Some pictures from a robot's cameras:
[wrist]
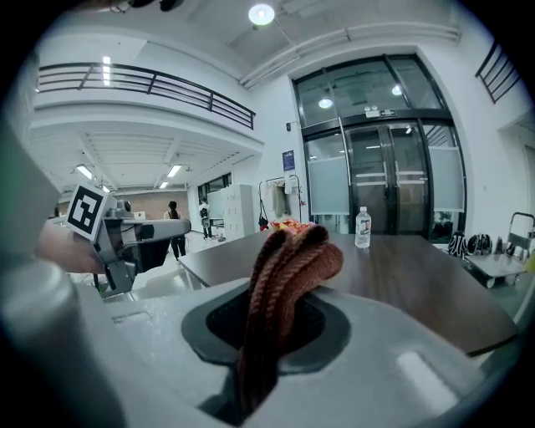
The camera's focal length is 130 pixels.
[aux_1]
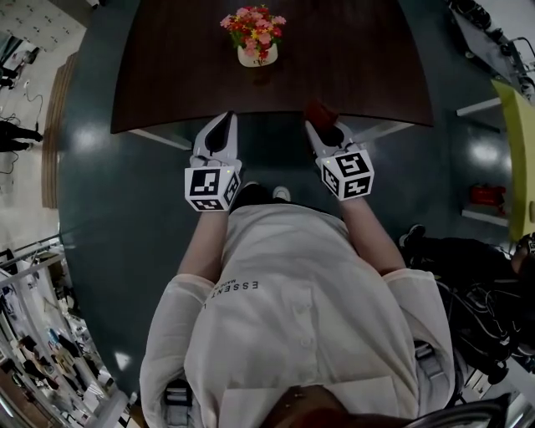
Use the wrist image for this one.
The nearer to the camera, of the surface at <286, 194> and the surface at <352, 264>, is the surface at <352, 264>.
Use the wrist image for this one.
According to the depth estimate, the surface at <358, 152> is 2.12 m from the camera.
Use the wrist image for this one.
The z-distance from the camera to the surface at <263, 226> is 3.01 m.
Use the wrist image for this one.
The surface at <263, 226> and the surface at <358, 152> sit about 2.65 m from each other.
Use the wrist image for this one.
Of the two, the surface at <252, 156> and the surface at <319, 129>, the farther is the surface at <252, 156>.
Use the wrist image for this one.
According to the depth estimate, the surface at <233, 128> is 2.35 m from the camera.
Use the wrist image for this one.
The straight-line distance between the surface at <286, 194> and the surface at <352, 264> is 2.50 m.
